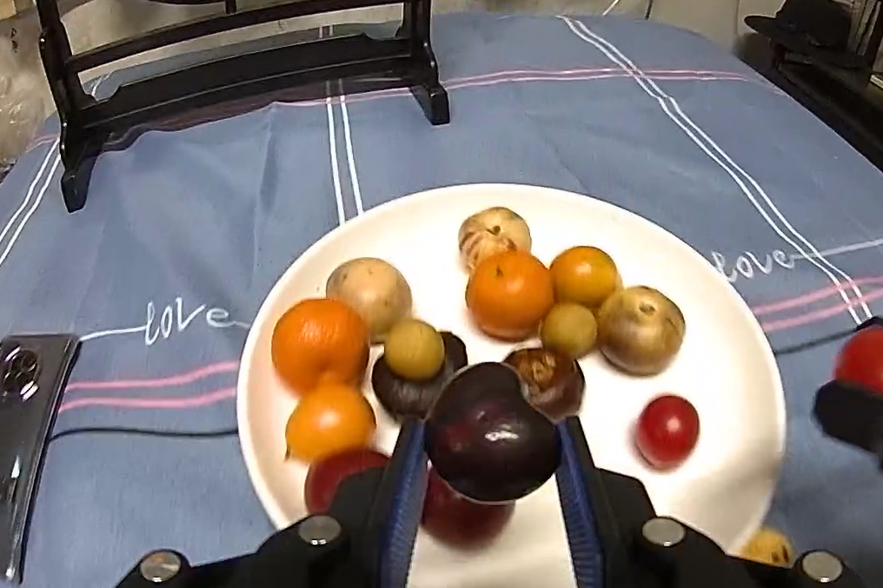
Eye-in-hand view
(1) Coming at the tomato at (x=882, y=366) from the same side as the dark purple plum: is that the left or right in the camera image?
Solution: left
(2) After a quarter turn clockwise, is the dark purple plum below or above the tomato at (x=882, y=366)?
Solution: above
